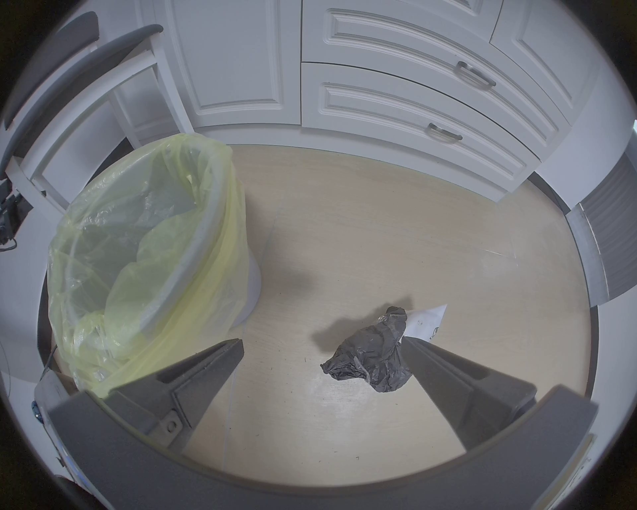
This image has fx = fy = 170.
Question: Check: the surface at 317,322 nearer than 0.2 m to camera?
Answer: no

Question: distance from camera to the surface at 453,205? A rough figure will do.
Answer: 0.45 m

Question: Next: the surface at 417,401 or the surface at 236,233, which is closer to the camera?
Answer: the surface at 236,233

